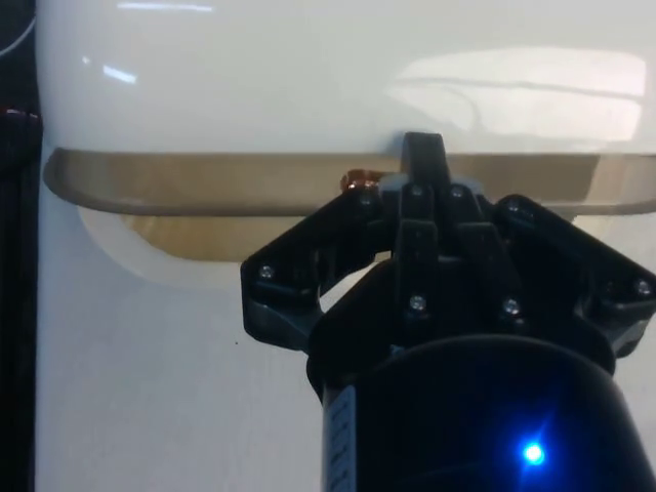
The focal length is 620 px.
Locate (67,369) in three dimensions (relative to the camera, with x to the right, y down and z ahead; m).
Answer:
(-0.253, 0.109, 0.606)

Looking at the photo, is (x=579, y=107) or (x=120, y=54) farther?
(x=579, y=107)

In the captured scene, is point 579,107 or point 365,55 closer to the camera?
point 365,55

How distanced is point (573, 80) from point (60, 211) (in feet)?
1.453

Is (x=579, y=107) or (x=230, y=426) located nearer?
(x=579, y=107)

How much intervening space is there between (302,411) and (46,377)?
0.824 ft

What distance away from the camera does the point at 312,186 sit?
0.892 ft

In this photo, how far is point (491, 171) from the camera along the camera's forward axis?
27.7cm

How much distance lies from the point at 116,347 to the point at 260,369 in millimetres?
139

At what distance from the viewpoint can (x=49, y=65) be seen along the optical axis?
0.256 metres

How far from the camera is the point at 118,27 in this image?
24.4 cm

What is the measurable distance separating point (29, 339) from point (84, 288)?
809 mm

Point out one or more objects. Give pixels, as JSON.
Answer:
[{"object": "copper handle", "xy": [356, 183]}]

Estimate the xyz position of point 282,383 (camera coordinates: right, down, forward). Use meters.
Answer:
(-0.047, 0.127, 0.621)

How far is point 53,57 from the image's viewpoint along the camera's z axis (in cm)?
25.4

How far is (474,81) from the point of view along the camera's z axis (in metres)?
0.267

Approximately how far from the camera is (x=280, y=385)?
0.622 metres

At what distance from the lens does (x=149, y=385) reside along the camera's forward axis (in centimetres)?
61.6
